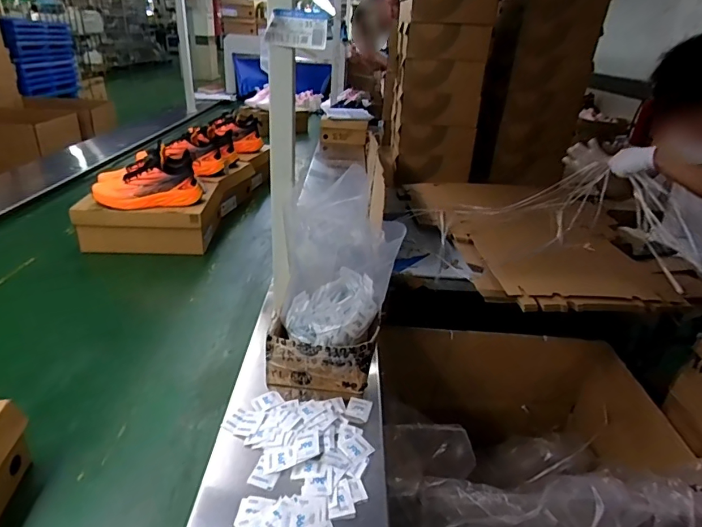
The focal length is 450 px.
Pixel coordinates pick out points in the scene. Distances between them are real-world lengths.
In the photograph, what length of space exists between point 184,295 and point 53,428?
395 mm

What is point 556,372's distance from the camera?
1134 millimetres

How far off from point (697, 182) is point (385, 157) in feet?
4.25

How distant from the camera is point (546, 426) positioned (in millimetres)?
1263

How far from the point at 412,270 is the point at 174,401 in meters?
0.62

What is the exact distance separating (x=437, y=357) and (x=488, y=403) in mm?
192

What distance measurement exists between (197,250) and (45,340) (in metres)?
0.42

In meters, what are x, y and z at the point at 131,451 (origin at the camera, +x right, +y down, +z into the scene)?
(-0.311, 0.266, 0.644)

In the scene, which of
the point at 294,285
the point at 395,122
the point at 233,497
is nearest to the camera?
the point at 233,497

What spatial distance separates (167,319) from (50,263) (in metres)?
0.40

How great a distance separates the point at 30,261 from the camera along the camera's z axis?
109.3cm

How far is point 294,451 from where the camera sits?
605 millimetres

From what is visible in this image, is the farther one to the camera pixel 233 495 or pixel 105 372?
pixel 105 372

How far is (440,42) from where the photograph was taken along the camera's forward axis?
1.62m

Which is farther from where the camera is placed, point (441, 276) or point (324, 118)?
point (324, 118)

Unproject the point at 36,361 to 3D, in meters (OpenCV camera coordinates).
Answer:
(-0.538, 0.168, 0.775)

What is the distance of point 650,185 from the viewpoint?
1131 mm

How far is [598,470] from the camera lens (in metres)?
1.01

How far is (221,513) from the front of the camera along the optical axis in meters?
0.54

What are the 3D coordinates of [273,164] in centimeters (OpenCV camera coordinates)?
(-13.6, -17.2, 78.9)

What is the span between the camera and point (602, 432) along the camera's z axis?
1.06 meters

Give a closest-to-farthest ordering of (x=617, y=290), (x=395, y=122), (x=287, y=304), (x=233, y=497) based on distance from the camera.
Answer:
(x=233, y=497), (x=287, y=304), (x=617, y=290), (x=395, y=122)

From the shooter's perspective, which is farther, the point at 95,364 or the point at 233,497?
the point at 95,364
